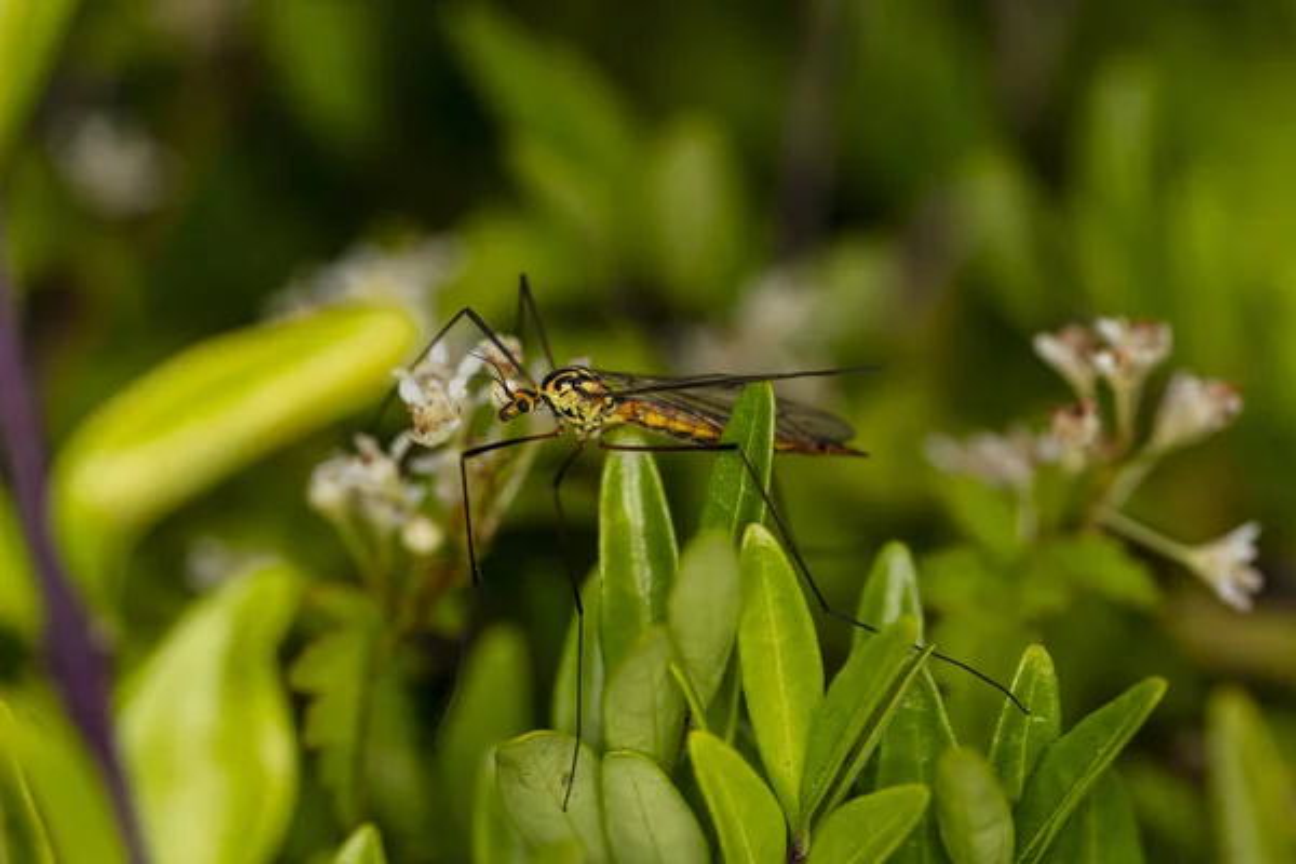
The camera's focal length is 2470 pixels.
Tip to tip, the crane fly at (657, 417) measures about 4.0cm.
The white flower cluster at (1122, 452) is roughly 1.5cm across.
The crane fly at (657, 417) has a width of 2.5cm.
